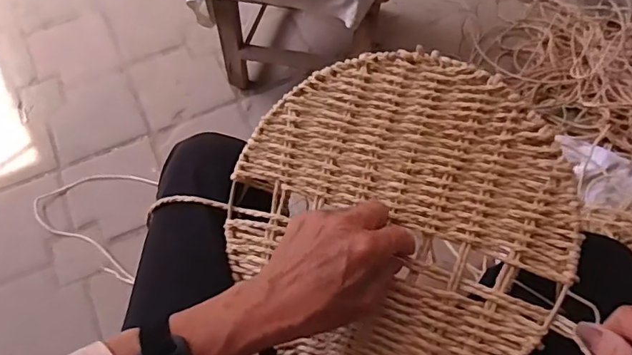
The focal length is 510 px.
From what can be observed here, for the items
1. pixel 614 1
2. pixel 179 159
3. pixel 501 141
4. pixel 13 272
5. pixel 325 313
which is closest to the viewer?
pixel 325 313

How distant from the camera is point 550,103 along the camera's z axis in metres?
1.147

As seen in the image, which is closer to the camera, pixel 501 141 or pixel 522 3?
pixel 501 141

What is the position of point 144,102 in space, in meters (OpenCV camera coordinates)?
(-0.392, -0.171, 1.145)

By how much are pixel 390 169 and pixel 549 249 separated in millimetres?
136

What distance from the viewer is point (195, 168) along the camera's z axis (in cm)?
48.6

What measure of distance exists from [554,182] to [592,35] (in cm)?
99.1

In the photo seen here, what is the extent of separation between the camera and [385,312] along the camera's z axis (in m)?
0.423

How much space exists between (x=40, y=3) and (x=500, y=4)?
1.151 meters

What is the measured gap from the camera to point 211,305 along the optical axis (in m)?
0.350

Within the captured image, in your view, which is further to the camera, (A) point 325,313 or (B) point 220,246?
(B) point 220,246

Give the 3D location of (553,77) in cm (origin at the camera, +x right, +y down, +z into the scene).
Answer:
(52.1, -22.0, 115.7)

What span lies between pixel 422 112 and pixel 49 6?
1.217m

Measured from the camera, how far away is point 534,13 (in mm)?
1278

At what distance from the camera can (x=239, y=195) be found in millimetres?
515

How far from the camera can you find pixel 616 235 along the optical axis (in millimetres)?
954

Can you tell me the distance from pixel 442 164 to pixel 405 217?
2.07 inches

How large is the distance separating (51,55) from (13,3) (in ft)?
0.778

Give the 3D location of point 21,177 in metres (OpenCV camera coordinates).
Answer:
(-0.624, 0.000, 1.048)

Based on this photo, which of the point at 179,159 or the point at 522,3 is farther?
the point at 522,3

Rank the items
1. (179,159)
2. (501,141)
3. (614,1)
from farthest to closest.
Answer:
(614,1), (179,159), (501,141)

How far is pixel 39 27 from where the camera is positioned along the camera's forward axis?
4.142 feet

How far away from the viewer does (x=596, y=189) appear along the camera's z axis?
1060 mm
